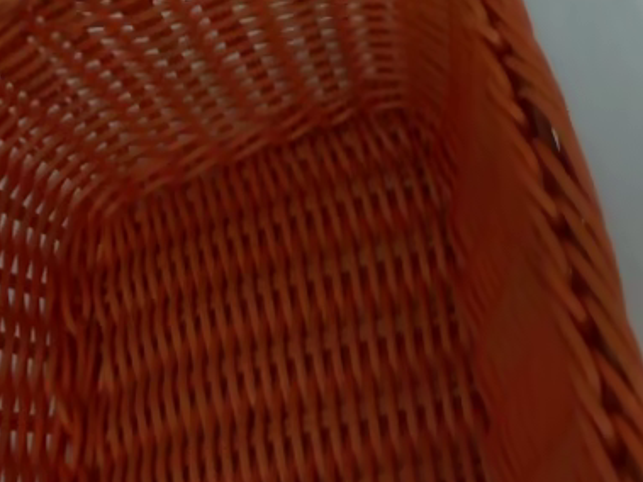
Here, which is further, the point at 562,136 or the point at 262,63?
the point at 262,63

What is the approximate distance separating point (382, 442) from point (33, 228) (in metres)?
0.143

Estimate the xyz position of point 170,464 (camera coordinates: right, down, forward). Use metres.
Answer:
(-0.045, 0.066, 0.311)

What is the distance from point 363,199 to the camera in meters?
0.327

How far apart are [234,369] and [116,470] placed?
4.6cm

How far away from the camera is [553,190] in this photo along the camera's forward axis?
22.2cm

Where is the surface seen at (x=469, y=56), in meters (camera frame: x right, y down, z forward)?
(0.038, -0.047, 0.260)

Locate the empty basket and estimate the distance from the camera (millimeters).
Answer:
[282,347], 314 millimeters

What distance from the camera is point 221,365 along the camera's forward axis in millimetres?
321

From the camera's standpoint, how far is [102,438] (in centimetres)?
32.1

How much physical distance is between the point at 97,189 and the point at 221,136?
0.158 ft

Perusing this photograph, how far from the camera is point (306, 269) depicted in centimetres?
32.5

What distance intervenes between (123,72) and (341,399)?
124mm

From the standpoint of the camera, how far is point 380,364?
11.85 inches

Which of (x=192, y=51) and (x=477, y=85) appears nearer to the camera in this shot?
(x=477, y=85)

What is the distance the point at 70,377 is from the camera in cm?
33.4

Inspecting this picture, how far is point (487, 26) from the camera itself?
24.4 cm
